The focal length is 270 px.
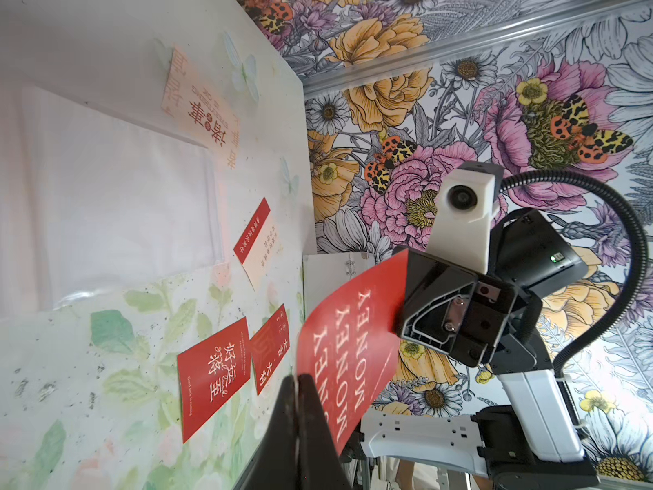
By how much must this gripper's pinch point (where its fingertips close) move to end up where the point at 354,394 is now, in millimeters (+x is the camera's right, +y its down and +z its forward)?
(22, 23, 48)

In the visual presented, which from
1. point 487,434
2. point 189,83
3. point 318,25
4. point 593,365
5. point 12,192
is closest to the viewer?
point 12,192

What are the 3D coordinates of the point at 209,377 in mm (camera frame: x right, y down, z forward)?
(-150, 157, 339)

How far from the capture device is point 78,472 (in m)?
0.197

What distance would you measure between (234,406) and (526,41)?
0.942 meters

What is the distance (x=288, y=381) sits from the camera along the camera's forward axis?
8.9 centimetres

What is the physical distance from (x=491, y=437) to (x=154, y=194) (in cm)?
55.7

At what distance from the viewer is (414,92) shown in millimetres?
751

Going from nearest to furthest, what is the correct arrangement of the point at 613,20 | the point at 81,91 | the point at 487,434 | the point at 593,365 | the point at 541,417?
the point at 81,91, the point at 541,417, the point at 487,434, the point at 613,20, the point at 593,365

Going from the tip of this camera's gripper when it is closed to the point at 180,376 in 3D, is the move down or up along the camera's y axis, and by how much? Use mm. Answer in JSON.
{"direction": "down", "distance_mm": 89}

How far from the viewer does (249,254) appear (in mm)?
448

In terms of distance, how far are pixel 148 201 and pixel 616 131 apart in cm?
92.5

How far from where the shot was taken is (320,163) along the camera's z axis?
0.840m

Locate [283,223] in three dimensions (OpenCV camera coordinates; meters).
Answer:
(-0.097, -0.044, 0.583)

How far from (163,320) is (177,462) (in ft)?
0.475

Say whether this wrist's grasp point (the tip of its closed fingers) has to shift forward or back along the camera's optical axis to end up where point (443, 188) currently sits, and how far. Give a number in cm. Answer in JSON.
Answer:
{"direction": "forward", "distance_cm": 13.3}

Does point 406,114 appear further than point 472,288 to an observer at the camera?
Yes

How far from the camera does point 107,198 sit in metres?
0.214

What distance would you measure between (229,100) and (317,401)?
44.7 cm

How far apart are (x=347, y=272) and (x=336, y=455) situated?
0.592 m

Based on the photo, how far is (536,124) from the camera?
69.5 centimetres

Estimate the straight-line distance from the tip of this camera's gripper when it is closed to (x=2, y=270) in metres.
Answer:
0.200

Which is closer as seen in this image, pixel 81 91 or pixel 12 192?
pixel 12 192

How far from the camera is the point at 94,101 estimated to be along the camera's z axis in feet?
0.712

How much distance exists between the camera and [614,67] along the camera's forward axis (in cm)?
64.9

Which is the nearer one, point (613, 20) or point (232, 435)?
point (232, 435)

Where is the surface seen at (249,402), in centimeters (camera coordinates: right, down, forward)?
(-12.4, 23.2, 42.9)
